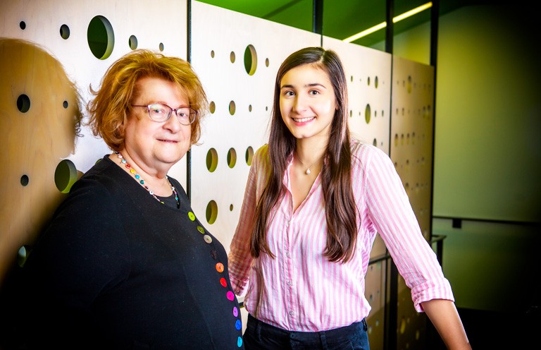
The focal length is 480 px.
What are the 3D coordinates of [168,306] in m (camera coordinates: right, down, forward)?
(-0.27, 0.35, 1.30)

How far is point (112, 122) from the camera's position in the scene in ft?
4.63

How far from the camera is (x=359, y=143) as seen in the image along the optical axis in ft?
5.40

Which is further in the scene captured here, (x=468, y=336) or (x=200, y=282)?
(x=468, y=336)

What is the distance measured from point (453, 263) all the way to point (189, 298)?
231 inches

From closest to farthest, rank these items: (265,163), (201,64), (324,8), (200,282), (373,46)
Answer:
(200,282)
(265,163)
(201,64)
(324,8)
(373,46)

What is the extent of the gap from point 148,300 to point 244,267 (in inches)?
26.4

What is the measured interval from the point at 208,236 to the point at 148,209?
269 millimetres

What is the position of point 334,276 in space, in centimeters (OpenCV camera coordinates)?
(21, 34, 159)

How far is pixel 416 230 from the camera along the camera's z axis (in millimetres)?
1479

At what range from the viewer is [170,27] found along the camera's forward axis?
210 cm

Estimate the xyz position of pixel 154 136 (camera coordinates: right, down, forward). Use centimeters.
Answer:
(-34, -11, 143)

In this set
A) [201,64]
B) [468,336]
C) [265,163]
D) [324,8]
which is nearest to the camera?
[265,163]

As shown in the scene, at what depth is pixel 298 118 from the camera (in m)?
1.63

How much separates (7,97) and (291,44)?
1.76 m

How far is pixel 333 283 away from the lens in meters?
1.59

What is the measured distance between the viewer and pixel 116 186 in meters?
1.29

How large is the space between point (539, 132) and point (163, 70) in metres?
5.80

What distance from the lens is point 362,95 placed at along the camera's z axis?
144 inches

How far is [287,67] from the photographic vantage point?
167cm

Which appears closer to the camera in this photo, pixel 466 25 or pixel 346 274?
pixel 346 274

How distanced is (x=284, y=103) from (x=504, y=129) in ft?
17.6
